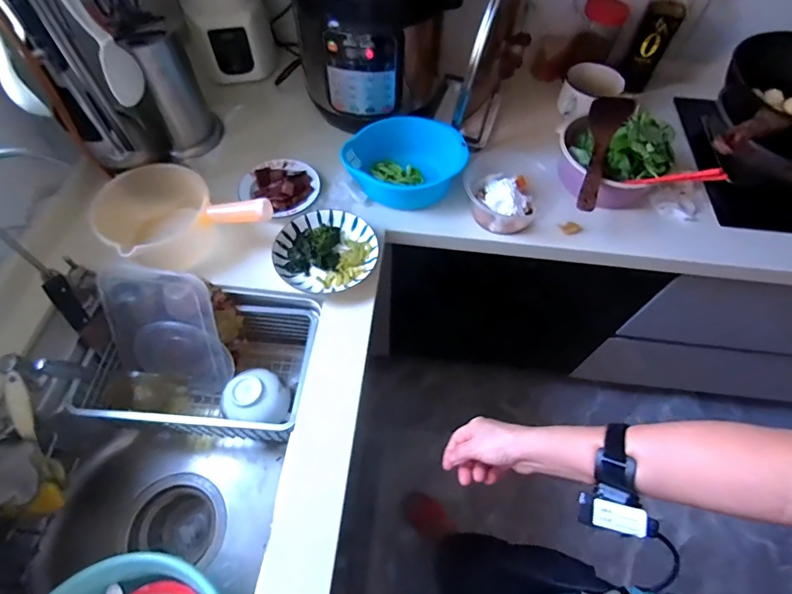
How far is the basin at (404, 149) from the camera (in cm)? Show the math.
Edge pixels: (339, 156), (470, 156)
Physical size ≈ 25.6 cm
Size in the image = 470 − 339 = 131 px
Focal length ≈ 420 px
Distance from the camera = focal length × physical size / size in the image = 420 × 25.6 / 131 = 82.1 cm
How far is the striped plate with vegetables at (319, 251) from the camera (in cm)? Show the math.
Edge pixels: (271, 251), (379, 251)
Physical size ≈ 19.1 cm
Size in the image = 379 − 271 = 108 px
Distance from the camera = focal length × physical size / size in the image = 420 × 19.1 / 108 = 74.3 cm
